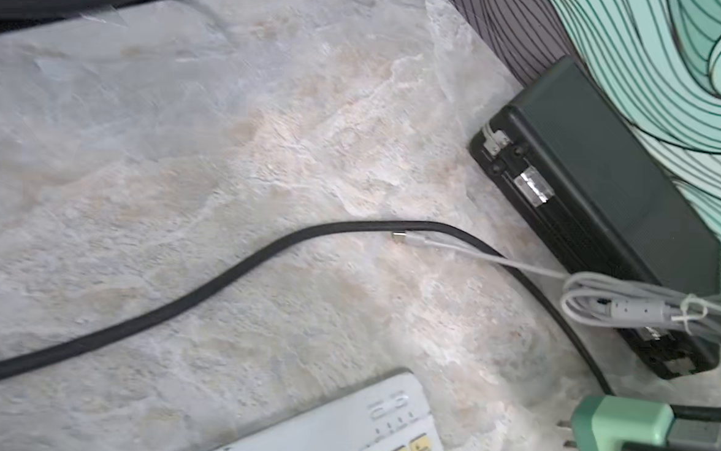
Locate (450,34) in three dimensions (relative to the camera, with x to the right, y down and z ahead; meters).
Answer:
(0.111, -0.213, 0.490)

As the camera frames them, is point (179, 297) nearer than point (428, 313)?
Yes

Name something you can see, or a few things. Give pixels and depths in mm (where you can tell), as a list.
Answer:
- thick black cable [164, 312]
- black box [609, 183]: 370 mm
- worktop [100, 153]: 251 mm
- grey cable [673, 305]

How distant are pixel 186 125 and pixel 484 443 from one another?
27.2 cm

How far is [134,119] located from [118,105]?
0.035 ft

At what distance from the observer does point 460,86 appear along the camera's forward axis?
0.447 meters

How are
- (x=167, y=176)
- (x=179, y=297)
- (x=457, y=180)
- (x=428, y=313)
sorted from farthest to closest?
1. (x=457, y=180)
2. (x=428, y=313)
3. (x=167, y=176)
4. (x=179, y=297)

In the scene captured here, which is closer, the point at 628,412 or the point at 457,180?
the point at 628,412

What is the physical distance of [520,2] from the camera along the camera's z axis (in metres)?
0.513

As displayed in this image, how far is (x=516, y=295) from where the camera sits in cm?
33.9

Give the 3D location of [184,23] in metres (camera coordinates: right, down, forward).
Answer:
(-0.120, -0.132, 0.320)

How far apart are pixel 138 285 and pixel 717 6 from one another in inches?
22.82

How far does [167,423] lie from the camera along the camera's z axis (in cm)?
20.3

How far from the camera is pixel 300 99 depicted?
33.4 centimetres

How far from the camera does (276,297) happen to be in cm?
25.2

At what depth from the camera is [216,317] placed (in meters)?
0.234

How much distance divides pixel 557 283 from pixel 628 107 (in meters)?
0.284

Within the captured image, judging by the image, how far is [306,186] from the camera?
298mm
